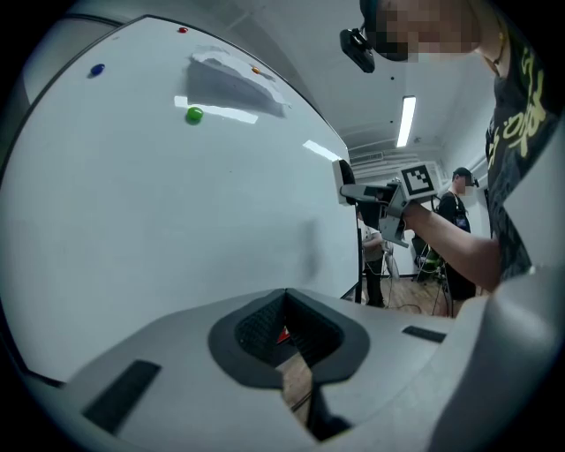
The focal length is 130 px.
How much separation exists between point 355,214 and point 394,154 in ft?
12.289

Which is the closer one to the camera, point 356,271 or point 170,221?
point 170,221

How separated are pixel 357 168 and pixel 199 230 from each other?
416.3 cm

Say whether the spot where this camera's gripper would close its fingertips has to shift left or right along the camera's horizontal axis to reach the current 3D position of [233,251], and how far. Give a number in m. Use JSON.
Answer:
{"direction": "left", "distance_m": 0.088}

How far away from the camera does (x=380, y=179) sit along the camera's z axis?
10.900 ft

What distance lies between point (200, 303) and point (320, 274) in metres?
0.319

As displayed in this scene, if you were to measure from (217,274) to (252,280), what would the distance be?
6.4cm

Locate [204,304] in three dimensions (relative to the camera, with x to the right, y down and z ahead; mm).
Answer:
(-116, 116, 165)

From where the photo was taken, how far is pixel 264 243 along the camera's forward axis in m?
0.254

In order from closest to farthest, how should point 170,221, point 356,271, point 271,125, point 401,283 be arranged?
1. point 170,221
2. point 271,125
3. point 356,271
4. point 401,283

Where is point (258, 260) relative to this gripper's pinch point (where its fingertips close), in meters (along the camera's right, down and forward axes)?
(-0.052, 0.011, 0.130)

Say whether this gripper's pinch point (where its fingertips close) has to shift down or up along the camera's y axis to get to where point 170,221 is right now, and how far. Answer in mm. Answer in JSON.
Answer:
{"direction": "up", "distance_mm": 61}

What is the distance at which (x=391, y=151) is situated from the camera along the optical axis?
2663 millimetres

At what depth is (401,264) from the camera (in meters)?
2.734

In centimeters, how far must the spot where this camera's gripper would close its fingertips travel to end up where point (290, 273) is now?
19.2

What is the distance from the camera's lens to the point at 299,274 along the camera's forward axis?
313 millimetres

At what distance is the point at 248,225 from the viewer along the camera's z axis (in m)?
0.235

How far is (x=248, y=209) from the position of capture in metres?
0.238

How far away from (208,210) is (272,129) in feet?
0.897

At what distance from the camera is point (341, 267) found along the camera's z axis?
0.491m

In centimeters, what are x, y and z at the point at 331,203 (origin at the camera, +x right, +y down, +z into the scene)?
(18.7, -8.7, 47.9)

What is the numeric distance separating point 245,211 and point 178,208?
0.360 ft

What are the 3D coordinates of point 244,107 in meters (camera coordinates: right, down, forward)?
(-0.090, -0.285, 0.247)

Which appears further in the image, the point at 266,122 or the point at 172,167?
the point at 266,122

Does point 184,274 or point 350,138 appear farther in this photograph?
point 350,138

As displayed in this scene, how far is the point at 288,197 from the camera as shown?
0.315 m

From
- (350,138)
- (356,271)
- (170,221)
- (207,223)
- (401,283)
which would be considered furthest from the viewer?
(350,138)
